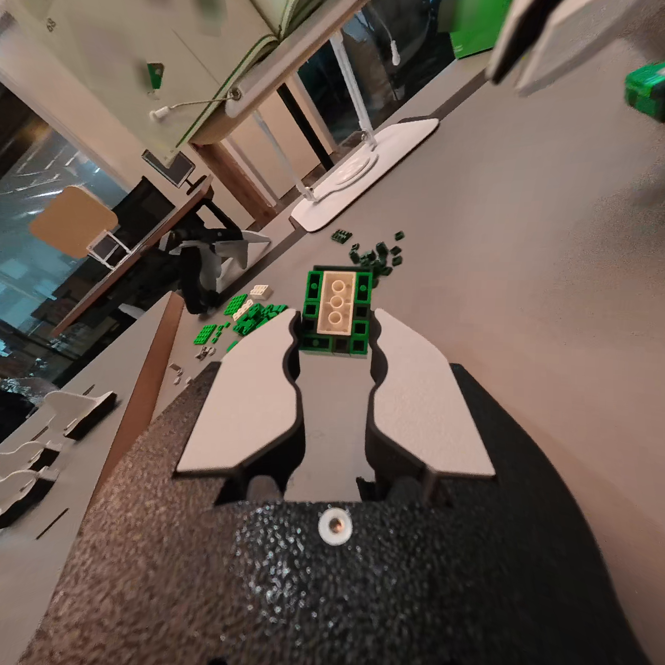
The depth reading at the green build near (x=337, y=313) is 13.2 cm.
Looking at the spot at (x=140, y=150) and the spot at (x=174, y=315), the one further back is the spot at (x=140, y=150).
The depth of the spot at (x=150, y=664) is 3.6 cm.
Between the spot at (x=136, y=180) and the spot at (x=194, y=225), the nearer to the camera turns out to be the spot at (x=194, y=225).
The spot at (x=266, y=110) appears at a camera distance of 304.8 cm.
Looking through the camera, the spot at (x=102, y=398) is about 33.9 cm away.
